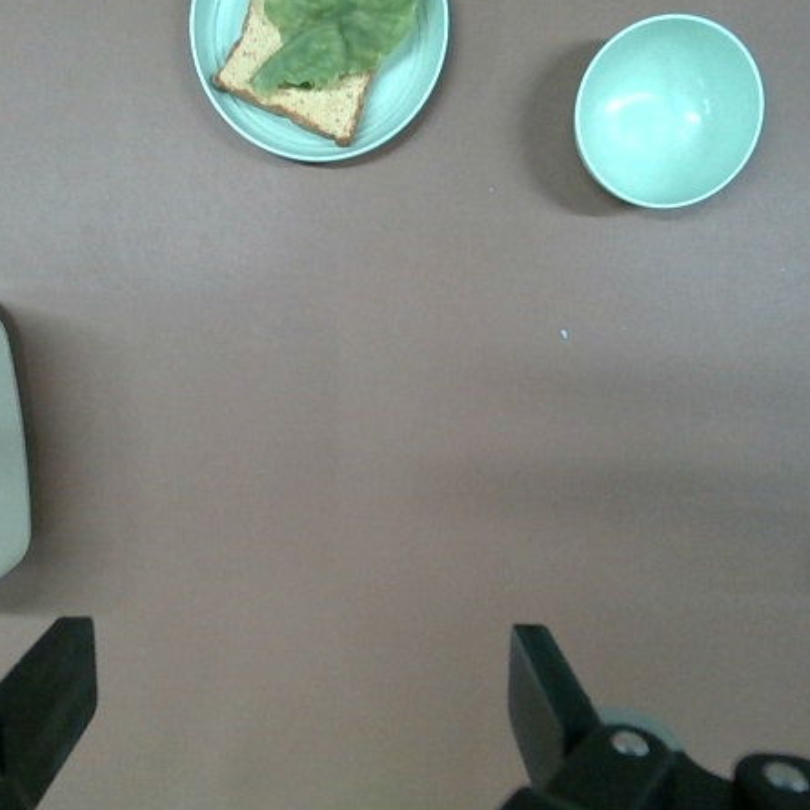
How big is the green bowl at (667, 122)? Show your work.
Physical span ≈ 13.5 cm
Edge pixels: (669, 15), (669, 206)
Span in pixels = 206 − 15 = 191 px
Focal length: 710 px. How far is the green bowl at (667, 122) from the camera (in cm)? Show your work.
Depth = focal length × physical span ÷ span in pixels = 710 × 13.5 ÷ 191 = 50.2 cm
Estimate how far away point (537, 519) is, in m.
0.613
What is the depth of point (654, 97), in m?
0.543
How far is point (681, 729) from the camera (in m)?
0.638
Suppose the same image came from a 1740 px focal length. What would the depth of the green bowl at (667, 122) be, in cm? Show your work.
Depth = focal length × physical span ÷ span in pixels = 1740 × 13.5 ÷ 191 = 123.0 cm
